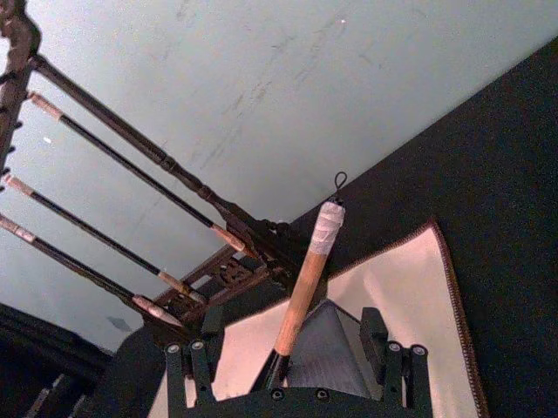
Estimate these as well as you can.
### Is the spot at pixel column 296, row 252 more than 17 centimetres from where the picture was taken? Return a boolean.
True

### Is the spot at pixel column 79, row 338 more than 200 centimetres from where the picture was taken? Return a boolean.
False

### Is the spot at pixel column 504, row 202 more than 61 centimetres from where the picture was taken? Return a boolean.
False

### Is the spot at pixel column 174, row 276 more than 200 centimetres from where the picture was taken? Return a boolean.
False

